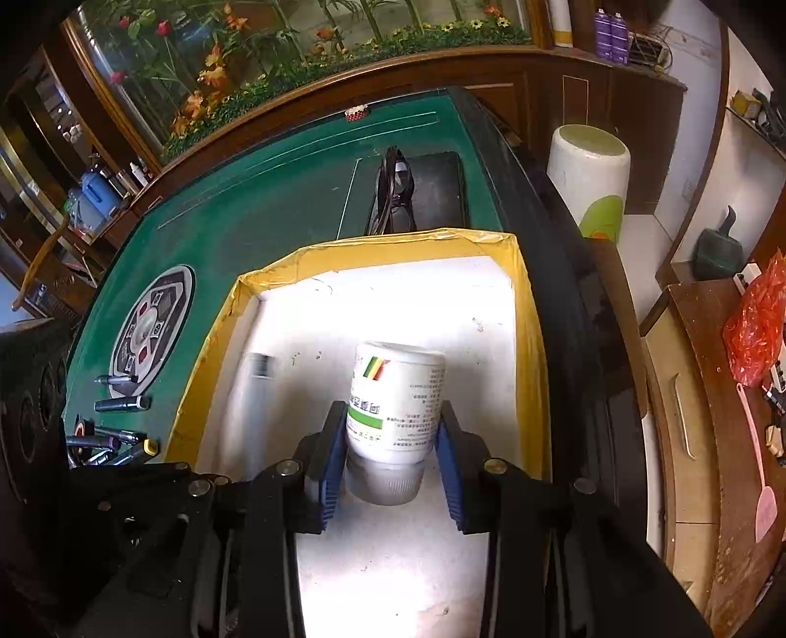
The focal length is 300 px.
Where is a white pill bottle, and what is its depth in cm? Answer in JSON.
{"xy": [397, 382], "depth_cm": 9.6}
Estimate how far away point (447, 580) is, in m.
0.10
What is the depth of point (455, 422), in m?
0.10
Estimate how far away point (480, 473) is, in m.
0.08
